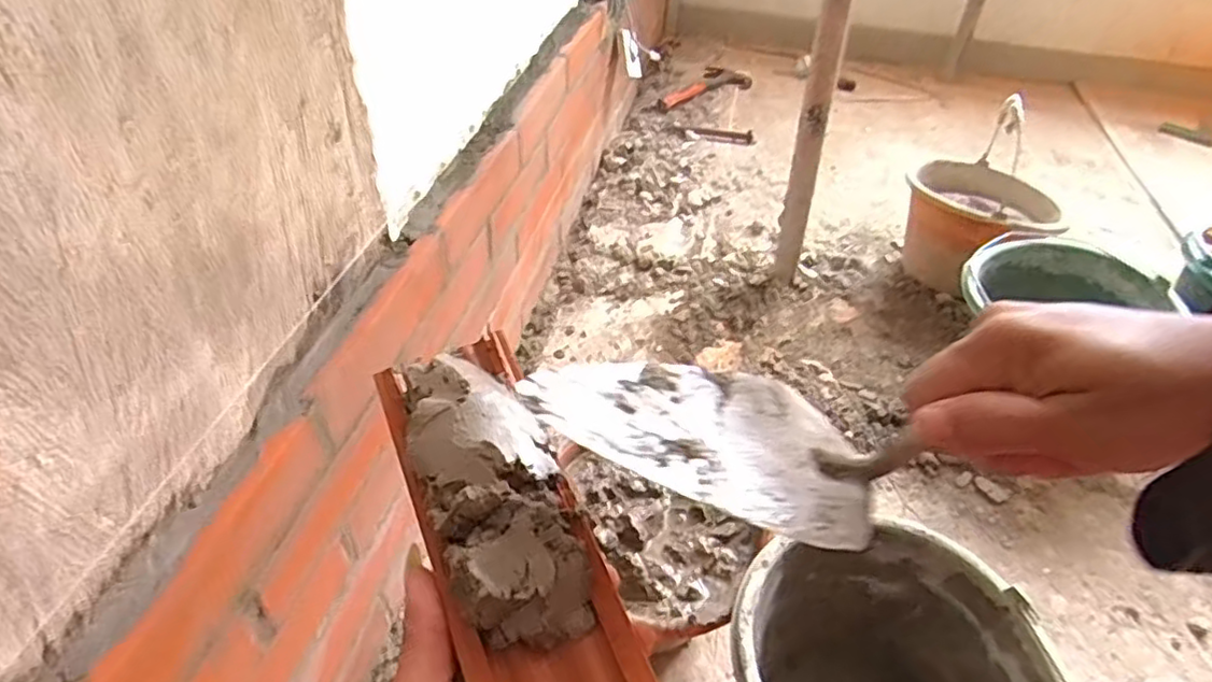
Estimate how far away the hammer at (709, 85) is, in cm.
180.3
